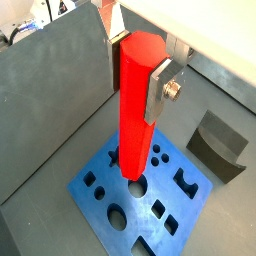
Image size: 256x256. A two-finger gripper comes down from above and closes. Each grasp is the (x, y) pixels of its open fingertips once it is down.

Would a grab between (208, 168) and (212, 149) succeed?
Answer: Yes

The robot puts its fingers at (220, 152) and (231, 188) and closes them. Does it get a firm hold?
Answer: Yes

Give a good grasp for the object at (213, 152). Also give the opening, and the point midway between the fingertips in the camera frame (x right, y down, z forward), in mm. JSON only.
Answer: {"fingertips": [[198, 158], [209, 143]], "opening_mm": 52, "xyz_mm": [199, 41, 391]}

